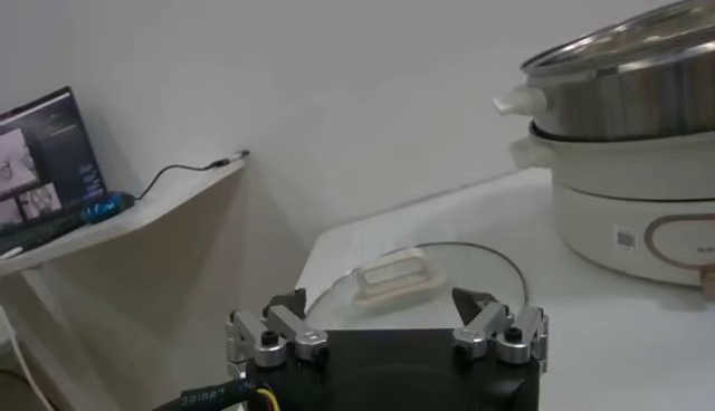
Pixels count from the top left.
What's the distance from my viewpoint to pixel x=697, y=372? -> It's about 25.9 centimetres away.
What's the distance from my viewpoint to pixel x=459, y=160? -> It's about 72.6 centimetres away.
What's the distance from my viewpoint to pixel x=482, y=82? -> It's about 67.3 centimetres away.
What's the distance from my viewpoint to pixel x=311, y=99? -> It's about 71.7 centimetres away.
